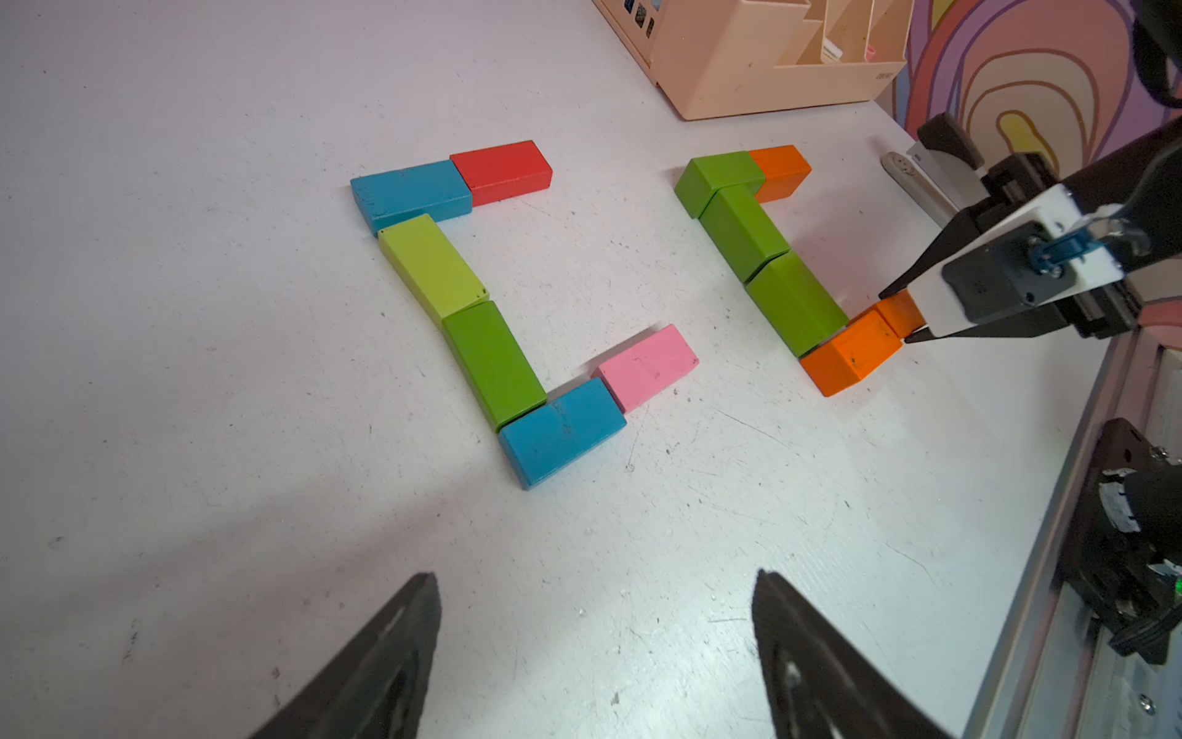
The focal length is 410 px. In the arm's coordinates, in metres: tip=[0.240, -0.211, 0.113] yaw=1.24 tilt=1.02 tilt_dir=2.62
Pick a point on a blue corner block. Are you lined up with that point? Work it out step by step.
Blue corner block: at (564, 429)
Where the gripper would land if it went straight down: (522, 606)
Gap right in the image: about 0.012 m
Gap up in the image: about 0.072 m
Image right, in the arm's axes = (cos(yaw), sin(yaw)) = (cos(1.24), sin(1.24)) = (0.325, 0.946)
Image up, in the arm's axes = (-sin(yaw), cos(yaw)) = (-0.946, 0.325)
Move = gap right * image right + gap up * image up = 0.012 * (0.325, 0.946) + 0.072 * (-0.946, 0.325) = (-0.064, 0.035) m
New position = tip + move = (0.240, -0.211) + (-0.064, 0.035) = (0.176, -0.176) m
Distance to move = sqrt((-0.064)^2 + 0.035^2) = 0.073 m
Lined up (within 0.02 m)? 0.073 >= 0.02, so no
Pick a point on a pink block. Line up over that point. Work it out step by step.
Pink block: at (650, 365)
Where the gripper would land if it went straight down: (522, 606)
Gap right in the image: about 0.060 m
Gap up in the image: about 0.112 m
Image right, in the arm's axes = (cos(yaw), sin(yaw)) = (cos(1.24), sin(1.24)) = (0.325, 0.946)
Image up, in the arm's axes = (-sin(yaw), cos(yaw)) = (-0.946, 0.325)
Move = gap right * image right + gap up * image up = 0.060 * (0.325, 0.946) + 0.112 * (-0.946, 0.325) = (-0.086, 0.093) m
New position = tip + move = (0.240, -0.211) + (-0.086, 0.093) = (0.154, -0.118) m
Distance to move = sqrt((-0.086)^2 + 0.093^2) = 0.127 m
Lined up before the move (within 0.02 m)? 0.127 >= 0.02, so no
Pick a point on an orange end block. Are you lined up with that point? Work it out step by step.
Orange end block: at (896, 309)
Where the gripper would land if it went straight down: (522, 606)
Gap right in the image: about 0.245 m
Gap up in the image: about 0.174 m
Image right, in the arm's axes = (cos(yaw), sin(yaw)) = (cos(1.24), sin(1.24)) = (0.325, 0.946)
Image up, in the arm's axes = (-sin(yaw), cos(yaw)) = (-0.946, 0.325)
Move = gap right * image right + gap up * image up = 0.245 * (0.325, 0.946) + 0.174 * (-0.946, 0.325) = (-0.085, 0.288) m
New position = tip + move = (0.240, -0.211) + (-0.085, 0.288) = (0.155, 0.077) m
Distance to move = sqrt((-0.085)^2 + 0.288^2) = 0.300 m
Lined up (within 0.02 m)? 0.300 >= 0.02, so no
